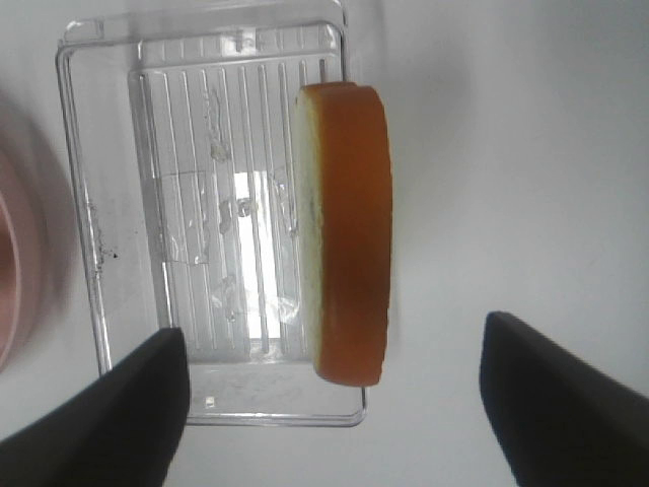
Right or left: which way to slide the gripper toward the pink plate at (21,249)?
A: left
B: right

A

How far away along the pointing direction is the pink plate from the gripper fingertips?
A: 0.243 m
B: 0.151 m

B

